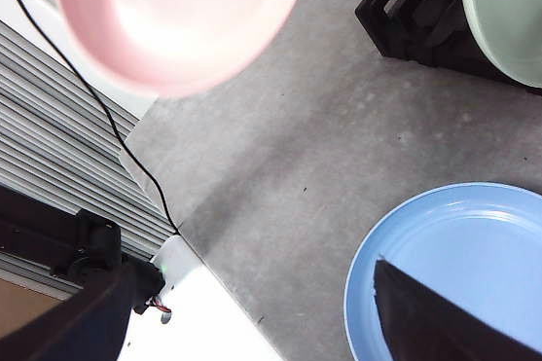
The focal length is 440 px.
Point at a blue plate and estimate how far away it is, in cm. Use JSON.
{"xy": [459, 279], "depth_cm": 36.1}
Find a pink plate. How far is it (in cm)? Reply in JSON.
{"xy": [178, 7], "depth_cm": 32.1}
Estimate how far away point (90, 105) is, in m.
1.503
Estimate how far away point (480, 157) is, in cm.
41.1
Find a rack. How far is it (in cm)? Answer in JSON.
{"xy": [420, 7], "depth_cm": 50.0}
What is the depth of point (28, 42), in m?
1.336
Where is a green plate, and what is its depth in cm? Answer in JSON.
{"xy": [513, 7], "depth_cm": 34.6}
